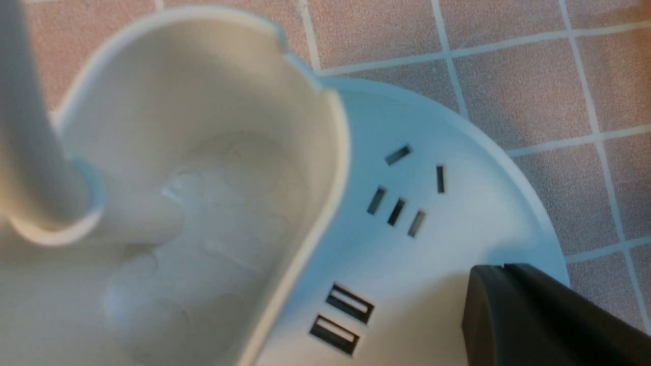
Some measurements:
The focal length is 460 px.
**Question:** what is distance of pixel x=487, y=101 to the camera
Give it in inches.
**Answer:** 5.5 inches

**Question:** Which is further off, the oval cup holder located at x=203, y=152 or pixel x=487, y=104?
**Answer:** pixel x=487, y=104

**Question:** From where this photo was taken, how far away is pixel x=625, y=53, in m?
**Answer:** 0.145 meters

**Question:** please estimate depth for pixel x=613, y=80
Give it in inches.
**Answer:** 5.7 inches

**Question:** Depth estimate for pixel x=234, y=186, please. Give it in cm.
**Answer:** 11.8 centimeters

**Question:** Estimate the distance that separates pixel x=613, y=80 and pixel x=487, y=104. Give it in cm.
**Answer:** 4.2 centimeters

